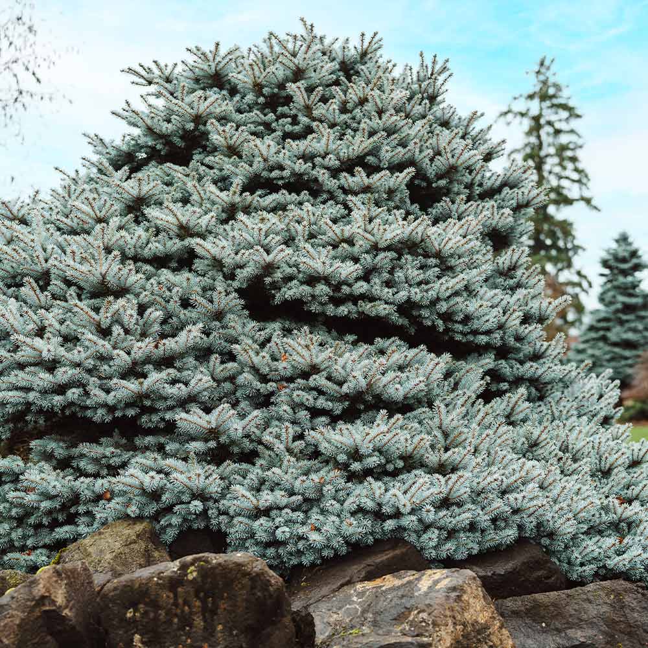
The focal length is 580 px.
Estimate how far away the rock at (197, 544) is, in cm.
350.2
